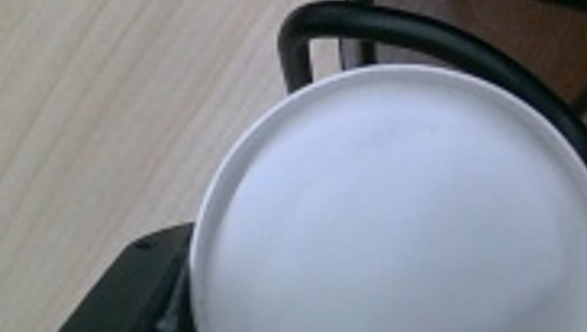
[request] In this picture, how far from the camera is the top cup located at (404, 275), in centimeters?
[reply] 8.3 centimeters.
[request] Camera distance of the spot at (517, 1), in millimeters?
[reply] 249 millimeters.
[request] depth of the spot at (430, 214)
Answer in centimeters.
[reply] 8.4 centimeters.
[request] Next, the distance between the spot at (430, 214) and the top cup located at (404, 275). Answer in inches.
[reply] 0.3 inches.
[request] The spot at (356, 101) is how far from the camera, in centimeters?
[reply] 8.8 centimeters.
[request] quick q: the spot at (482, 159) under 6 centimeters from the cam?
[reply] No.
